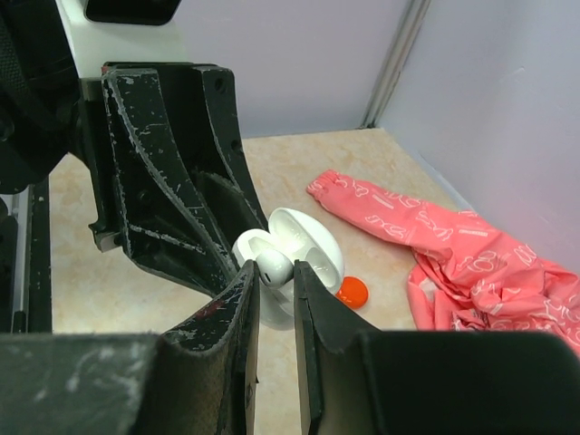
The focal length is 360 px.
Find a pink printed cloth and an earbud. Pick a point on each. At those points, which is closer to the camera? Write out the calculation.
Pink printed cloth: pixel (478, 278), depth: about 49.3 cm
Earbud: pixel (276, 269), depth: about 14.8 cm
Compare the depths: 14.8 < 49.3
Closer: earbud
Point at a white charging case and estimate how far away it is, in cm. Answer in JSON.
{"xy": [296, 235], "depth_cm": 16.4}
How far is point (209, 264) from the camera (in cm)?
16.6
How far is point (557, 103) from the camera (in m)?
0.544
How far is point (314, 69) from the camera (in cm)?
75.8
